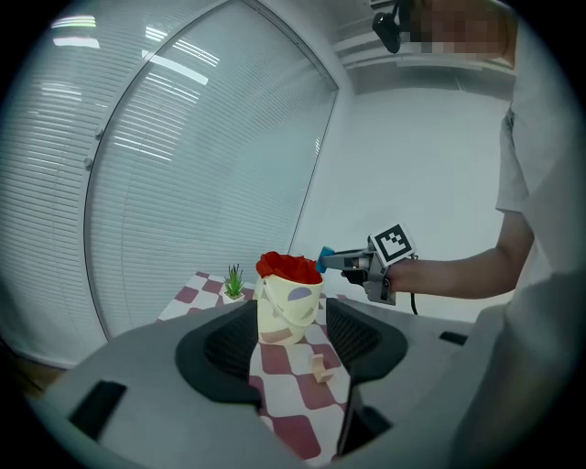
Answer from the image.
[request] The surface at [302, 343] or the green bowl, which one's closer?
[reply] Can't see any green bowl.
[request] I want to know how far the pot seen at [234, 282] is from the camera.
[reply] Approximately 386 mm.
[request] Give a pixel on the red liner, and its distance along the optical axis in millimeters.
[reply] [291, 268], 434 mm
